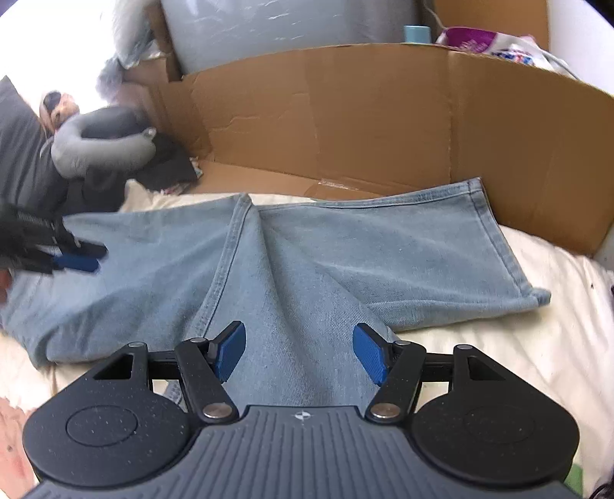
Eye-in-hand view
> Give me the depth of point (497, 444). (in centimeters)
around 4 centimetres
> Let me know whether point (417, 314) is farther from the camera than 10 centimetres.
yes
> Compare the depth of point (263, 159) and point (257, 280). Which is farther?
point (263, 159)
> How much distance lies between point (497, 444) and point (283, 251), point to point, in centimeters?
around 31 centimetres
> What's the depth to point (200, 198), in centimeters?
around 49 centimetres
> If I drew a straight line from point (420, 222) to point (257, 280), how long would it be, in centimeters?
around 21 centimetres
